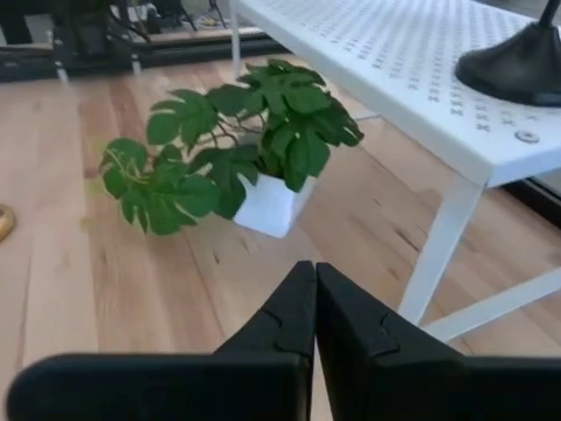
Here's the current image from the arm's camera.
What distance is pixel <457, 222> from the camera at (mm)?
about 174 mm

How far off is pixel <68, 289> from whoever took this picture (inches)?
about 11.0 in

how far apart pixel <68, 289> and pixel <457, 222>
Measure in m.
about 0.265 m

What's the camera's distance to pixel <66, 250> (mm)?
about 308 mm

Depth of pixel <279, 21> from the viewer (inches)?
about 11.5 in

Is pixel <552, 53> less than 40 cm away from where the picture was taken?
yes

